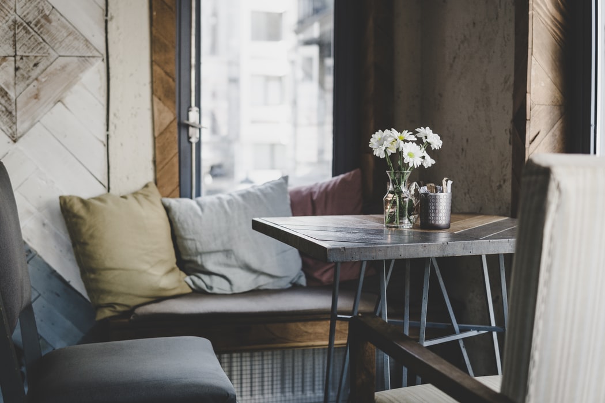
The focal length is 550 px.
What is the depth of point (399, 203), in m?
1.709
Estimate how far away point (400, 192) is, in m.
1.705
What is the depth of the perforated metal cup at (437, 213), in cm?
165.9
